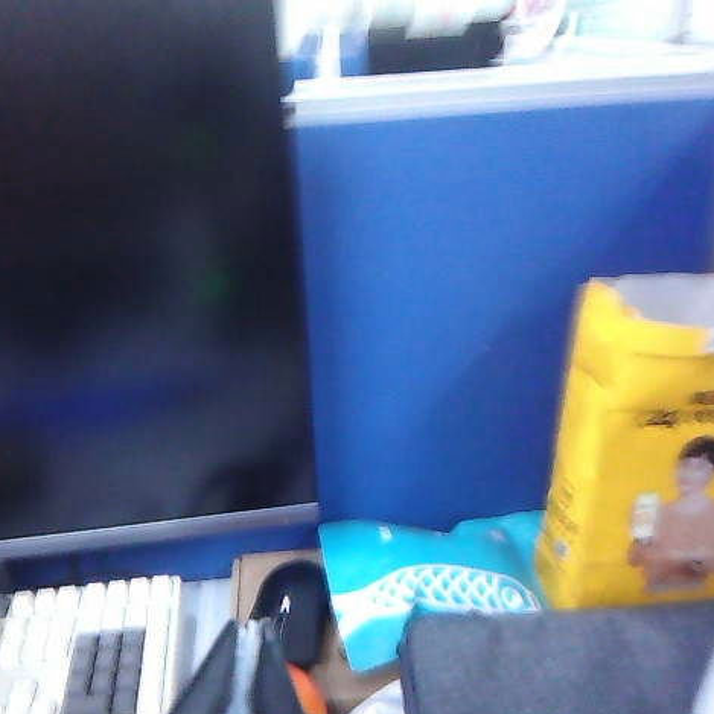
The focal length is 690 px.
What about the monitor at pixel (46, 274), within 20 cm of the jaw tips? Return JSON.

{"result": false}

